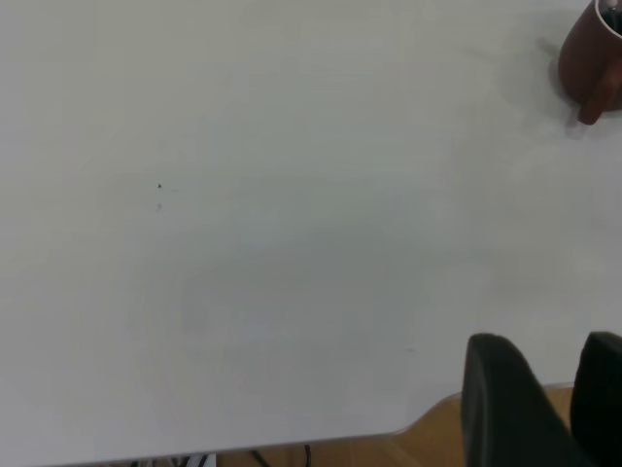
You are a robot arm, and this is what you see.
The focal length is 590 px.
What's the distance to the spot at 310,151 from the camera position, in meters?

0.557

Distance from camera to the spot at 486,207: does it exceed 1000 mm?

no

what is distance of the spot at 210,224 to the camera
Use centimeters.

52.4

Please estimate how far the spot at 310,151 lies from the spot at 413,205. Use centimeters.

10.9

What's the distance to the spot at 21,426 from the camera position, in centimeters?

45.0

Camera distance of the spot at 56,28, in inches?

24.5

